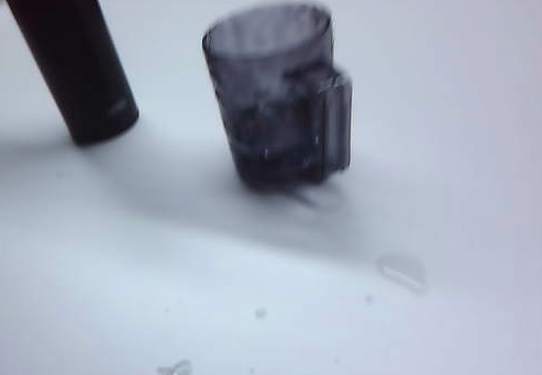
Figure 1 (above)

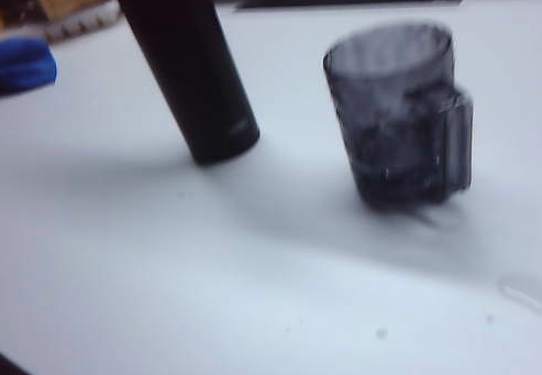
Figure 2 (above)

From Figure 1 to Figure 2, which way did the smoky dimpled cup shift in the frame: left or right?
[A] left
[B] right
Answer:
B
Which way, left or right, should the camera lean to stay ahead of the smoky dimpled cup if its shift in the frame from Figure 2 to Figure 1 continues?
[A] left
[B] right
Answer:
A
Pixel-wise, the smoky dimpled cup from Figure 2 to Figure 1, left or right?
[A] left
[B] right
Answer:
A
